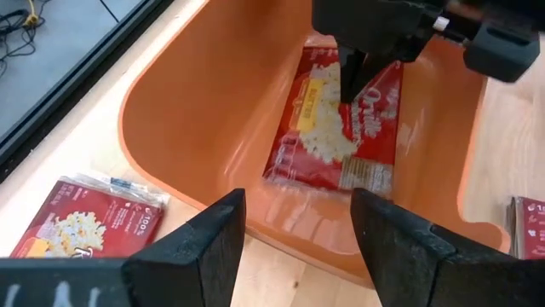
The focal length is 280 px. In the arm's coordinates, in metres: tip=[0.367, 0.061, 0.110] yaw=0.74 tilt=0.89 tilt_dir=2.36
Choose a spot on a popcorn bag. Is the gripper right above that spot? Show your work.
Popcorn bag: at (334, 145)
Where the gripper would land: (298, 260)
Error right in the picture ~ 0.035 m
Error up in the picture ~ 0.091 m
Picture right, in the arm's axes = (cos(yaw), sin(yaw)) = (cos(0.74), sin(0.74)) = (0.738, 0.674)
Picture up, in the arm's axes = (-sin(yaw), cos(yaw)) = (-0.674, 0.738)
Move = error right * picture right + error up * picture up = 0.035 * (0.738, 0.674) + 0.091 * (-0.674, 0.738) = (-0.036, 0.091) m
Target = tip + move = (0.367, 0.061) + (-0.036, 0.091) = (0.331, 0.152) m
Length of the move = sqrt((-0.036)**2 + 0.091**2) = 0.098 m
Lined up (within 0.02 m)? 0.098 >= 0.02, so no
